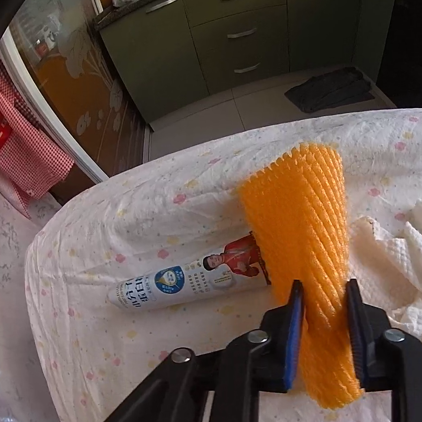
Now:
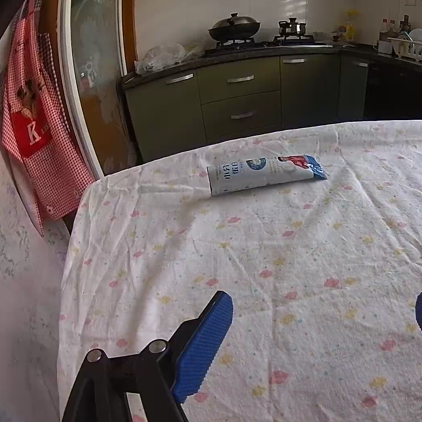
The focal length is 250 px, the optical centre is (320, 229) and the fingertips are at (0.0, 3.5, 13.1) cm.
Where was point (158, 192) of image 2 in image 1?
[82, 285]
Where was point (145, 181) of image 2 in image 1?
[65, 268]
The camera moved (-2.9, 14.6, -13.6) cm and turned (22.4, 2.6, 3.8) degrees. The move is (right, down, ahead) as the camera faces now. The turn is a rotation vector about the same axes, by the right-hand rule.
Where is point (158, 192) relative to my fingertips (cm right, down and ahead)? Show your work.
In image 1: (82, 285)
Lens distortion: too large to triangulate
Estimated depth ≈ 22.9 cm
Right of the camera ≈ -17.7 cm
Down from the camera ≈ -4.0 cm
From the fingertips = (right, down, depth) - fingertips = (-17.7, -4.0, 22.9) - (0.0, 3.5, 13.1) = (-17.7, -7.5, 9.8) cm
Between the fingers? no
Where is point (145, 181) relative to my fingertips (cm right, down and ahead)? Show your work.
In image 1: (65, 268)
Lens distortion: too large to triangulate
Estimated depth ≈ 22.9 cm
Right of the camera ≈ -19.8 cm
Down from the camera ≈ -5.4 cm
From the fingertips = (right, down, depth) - fingertips = (-19.8, -5.4, 22.9) - (0.0, 3.5, 13.1) = (-19.8, -8.9, 9.8) cm
Between the fingers? no
